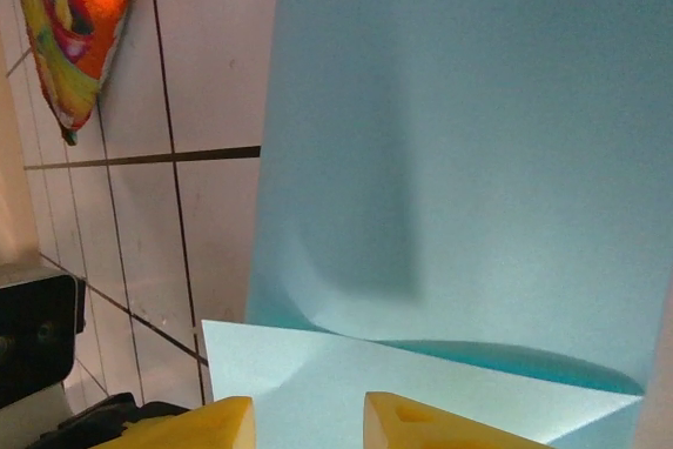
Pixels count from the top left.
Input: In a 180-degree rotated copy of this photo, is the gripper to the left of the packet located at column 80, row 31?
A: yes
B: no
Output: A
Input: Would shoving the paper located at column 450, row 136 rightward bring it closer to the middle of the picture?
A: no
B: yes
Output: A
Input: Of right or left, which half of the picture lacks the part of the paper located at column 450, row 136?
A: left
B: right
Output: A
